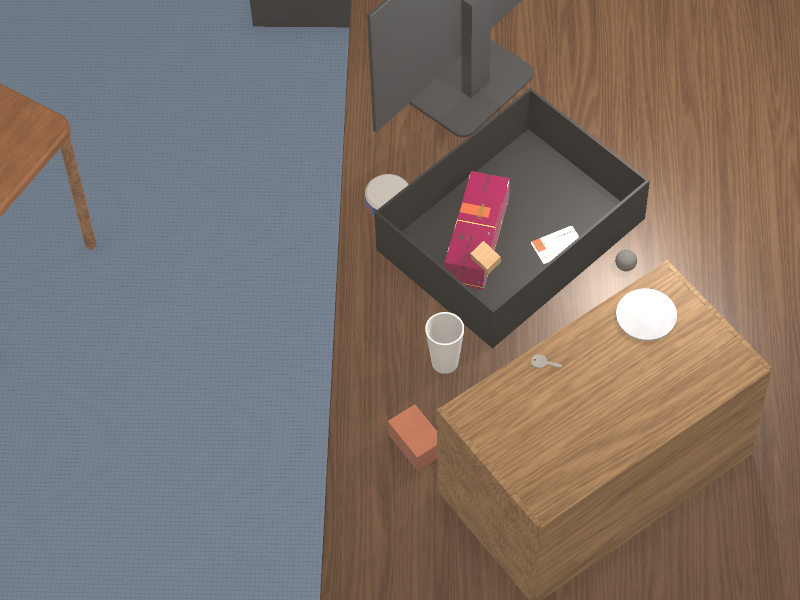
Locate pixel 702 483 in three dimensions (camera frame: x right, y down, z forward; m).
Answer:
(0.514, 0.312, 3.724)

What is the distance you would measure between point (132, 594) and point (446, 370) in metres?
1.170

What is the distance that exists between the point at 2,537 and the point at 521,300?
1.505 m

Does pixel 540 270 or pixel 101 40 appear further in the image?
pixel 101 40

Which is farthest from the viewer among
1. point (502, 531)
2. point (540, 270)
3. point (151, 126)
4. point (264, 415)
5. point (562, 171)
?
point (151, 126)

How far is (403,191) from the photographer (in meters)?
3.945

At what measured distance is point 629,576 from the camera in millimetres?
3656

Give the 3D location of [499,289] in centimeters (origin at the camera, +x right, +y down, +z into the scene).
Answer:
(18.0, -1.9, 396.7)

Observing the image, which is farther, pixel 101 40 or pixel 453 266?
pixel 101 40

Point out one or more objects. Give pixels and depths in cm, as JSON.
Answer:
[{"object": "block", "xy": [414, 436], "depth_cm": 375.3}, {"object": "coaster", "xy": [646, 314], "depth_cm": 359.8}]

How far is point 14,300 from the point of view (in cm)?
510.5

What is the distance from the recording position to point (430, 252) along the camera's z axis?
401.4 cm

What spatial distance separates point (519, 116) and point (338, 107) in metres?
1.352

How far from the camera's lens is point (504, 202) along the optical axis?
401.2 centimetres

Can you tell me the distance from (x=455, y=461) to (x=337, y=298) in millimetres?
516

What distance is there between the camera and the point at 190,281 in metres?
5.123

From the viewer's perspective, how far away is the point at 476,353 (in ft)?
12.788

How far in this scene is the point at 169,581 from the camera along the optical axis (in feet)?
15.440
